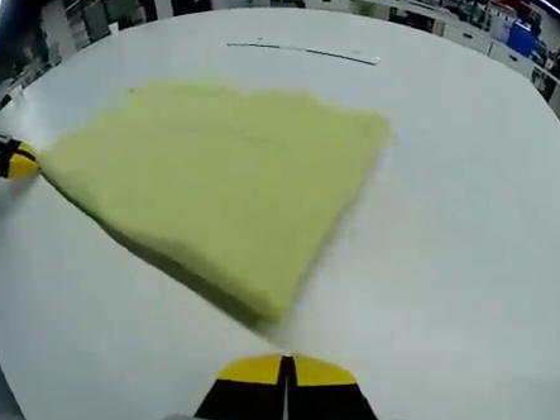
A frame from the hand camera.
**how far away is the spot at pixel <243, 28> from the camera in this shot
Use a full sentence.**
The depth of the spot at pixel <243, 28> is 0.545 metres.

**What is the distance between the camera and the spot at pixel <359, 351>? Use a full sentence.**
The range from the camera to the spot at pixel <359, 351> is 0.110 metres.

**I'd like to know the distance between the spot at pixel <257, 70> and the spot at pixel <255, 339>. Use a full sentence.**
The spot at pixel <257, 70> and the spot at pixel <255, 339> are 0.343 metres apart.

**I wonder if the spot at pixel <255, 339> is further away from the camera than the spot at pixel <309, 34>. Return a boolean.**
false

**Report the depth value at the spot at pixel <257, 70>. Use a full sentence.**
The image puts the spot at pixel <257, 70> at a depth of 0.340 metres.

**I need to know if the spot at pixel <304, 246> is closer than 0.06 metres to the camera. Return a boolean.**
false

